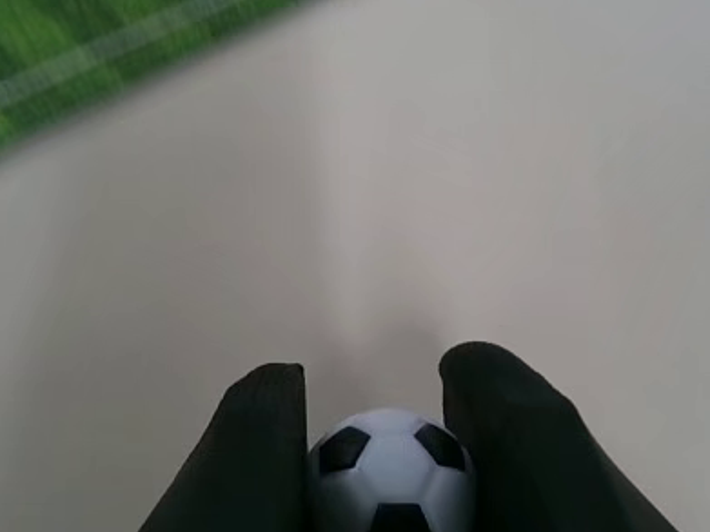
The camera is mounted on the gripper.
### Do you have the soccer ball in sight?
yes

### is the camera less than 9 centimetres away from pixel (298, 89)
no

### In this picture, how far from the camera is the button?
not visible

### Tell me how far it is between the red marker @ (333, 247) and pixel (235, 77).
red marker not found

